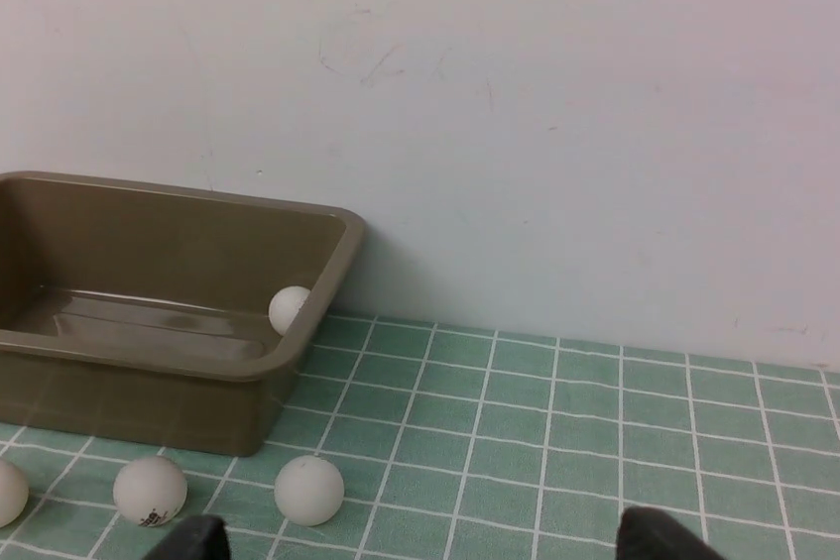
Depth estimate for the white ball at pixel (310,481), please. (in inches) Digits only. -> 19.9
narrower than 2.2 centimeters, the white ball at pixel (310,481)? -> No.
